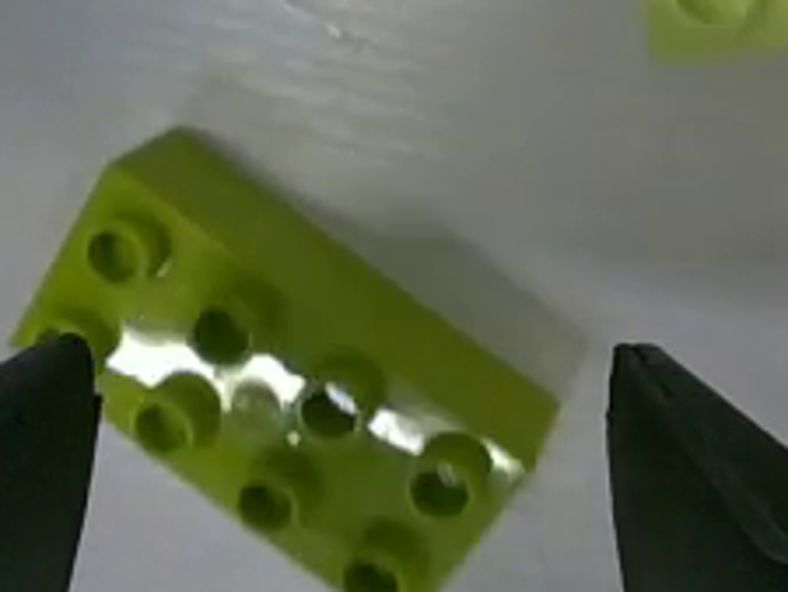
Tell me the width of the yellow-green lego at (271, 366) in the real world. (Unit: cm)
about 3.5 cm
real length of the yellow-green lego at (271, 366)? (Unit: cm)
about 6.1 cm
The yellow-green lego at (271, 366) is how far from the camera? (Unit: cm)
about 16.8 cm
